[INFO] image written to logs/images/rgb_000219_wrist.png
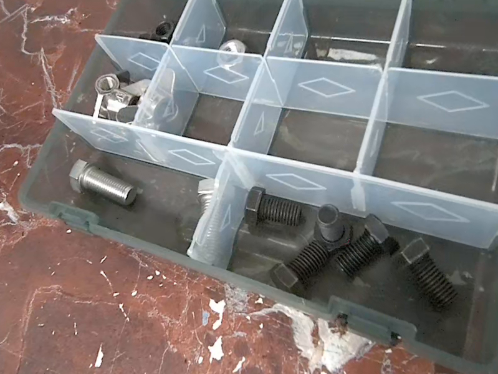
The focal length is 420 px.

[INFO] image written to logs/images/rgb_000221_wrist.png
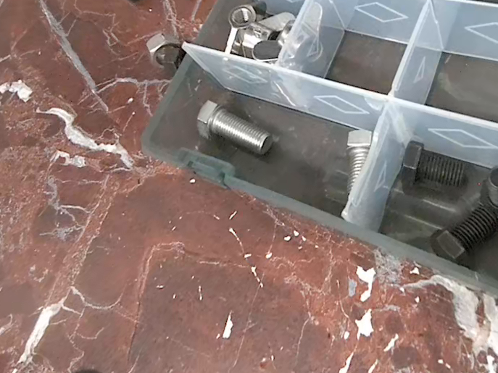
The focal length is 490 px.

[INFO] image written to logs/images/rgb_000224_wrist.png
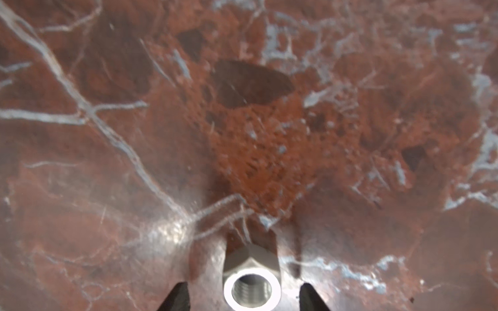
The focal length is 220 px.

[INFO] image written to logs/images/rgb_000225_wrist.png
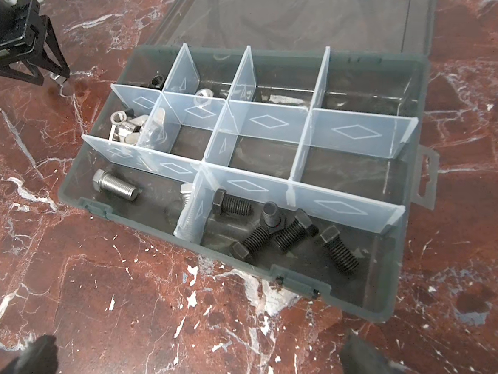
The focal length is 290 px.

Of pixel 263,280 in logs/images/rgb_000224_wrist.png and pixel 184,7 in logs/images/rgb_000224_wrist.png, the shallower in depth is pixel 184,7 in logs/images/rgb_000224_wrist.png.
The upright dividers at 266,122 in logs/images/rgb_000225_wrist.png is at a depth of 28cm.
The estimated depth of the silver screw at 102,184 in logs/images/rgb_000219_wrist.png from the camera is 31cm.
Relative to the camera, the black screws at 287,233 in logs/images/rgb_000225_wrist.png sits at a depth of 25cm.
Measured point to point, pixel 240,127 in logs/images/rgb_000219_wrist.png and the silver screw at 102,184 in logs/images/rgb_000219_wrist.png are 12cm apart.
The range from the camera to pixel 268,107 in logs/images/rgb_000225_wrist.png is 26cm.
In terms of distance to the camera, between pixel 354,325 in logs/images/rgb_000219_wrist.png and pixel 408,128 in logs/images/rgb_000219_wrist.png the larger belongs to pixel 408,128 in logs/images/rgb_000219_wrist.png.
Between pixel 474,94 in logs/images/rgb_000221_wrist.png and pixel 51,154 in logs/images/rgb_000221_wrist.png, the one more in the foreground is pixel 474,94 in logs/images/rgb_000221_wrist.png.
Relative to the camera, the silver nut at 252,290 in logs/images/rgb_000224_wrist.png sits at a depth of 10cm.
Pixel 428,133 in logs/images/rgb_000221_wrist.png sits 26cm from the camera.
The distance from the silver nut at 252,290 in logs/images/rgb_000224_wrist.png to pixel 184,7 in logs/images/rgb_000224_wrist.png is 10cm.
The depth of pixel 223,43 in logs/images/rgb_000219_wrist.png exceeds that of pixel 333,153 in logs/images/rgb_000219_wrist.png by 6cm.
